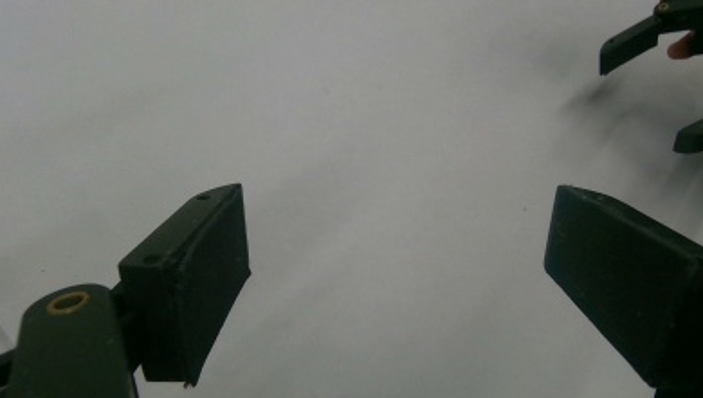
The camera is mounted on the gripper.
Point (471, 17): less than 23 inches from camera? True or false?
true
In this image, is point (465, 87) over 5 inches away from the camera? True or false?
true
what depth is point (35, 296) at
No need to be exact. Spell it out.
six inches
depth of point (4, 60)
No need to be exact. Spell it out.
eight inches
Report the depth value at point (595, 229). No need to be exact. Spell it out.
three inches
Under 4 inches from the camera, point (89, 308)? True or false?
true
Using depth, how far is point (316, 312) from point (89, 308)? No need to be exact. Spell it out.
five inches
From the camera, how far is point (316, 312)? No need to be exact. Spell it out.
seven inches
